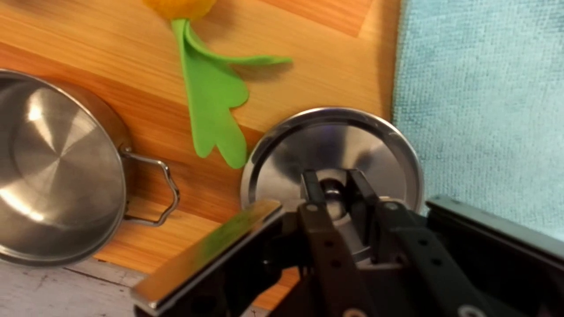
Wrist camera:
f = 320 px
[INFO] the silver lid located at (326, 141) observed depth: 17.1 centimetres
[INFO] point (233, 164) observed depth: 17.1 centimetres
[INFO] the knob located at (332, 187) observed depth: 16.4 centimetres
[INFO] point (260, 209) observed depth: 12.4 centimetres
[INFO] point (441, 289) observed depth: 7.6 centimetres
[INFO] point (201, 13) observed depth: 13.8 centimetres
